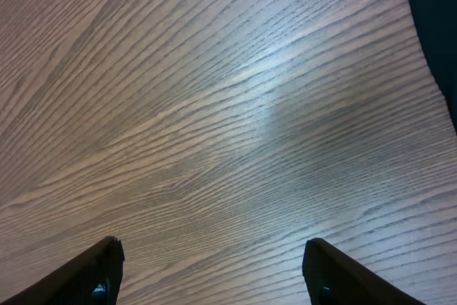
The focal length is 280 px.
Relative to the gripper, is the black cloth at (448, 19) on the left? Yes or no?
no
How far off is the black cloth from whoever took this picture? Tell me briefly.
19.0 centimeters or so.
